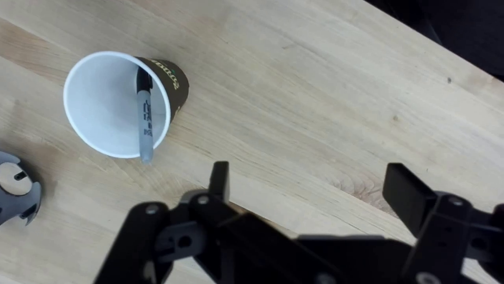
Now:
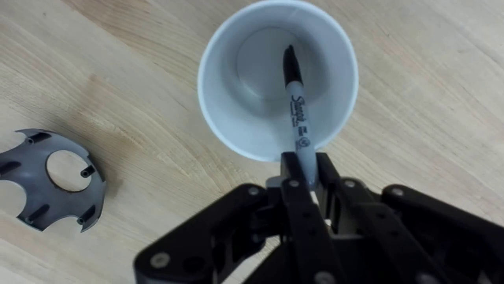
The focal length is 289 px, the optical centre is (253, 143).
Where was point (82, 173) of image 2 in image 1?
[16, 177]
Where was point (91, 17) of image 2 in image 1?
[7, 56]
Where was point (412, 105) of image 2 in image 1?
[261, 93]
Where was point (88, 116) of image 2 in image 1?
[19, 132]
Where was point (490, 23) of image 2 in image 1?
[300, 24]
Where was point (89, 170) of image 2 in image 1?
[21, 174]
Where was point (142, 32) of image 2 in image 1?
[46, 63]
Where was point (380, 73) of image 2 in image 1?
[230, 71]
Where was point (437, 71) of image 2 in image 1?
[272, 65]
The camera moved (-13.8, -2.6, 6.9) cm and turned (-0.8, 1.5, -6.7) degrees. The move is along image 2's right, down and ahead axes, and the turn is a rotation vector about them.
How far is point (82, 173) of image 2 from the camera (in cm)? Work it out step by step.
Same point in image 1: (16, 177)
Lens distortion: small
Corrected for the turn = (16, 177) rotated by (0.8, -1.5, 6.7) degrees = (1, 145)
Disparity in x = 1 - 82 = -81 px
Pixels from centre = 1 - 253 = -252 px
Depth = (focal length * move right - pixels from centre * move ahead) / disparity = (289 * (-13.8) - (-252) * 6.9) / (-81) = (-3988.2 - (-1738.8)) / (-81) = -2249.4 / (-81) = 27.8 cm
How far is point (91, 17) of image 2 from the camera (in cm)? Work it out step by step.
Same point in image 1: (7, 56)
Lens distortion: small
Corrected for the turn = (7, 56) rotated by (0.8, -1.5, 6.7) degrees = (5, 20)
Disparity in x = 5 - 91 = -86 px
Pixels from centre = 5 - 253 = -248 px
Depth = (focal length * move right - pixels from centre * move ahead) / disparity = (289 * (-13.8) - (-248) * 6.9) / (-86) = (-3988.2 - (-1711.2)) / (-86) = -2277 / (-86) = 26.5 cm
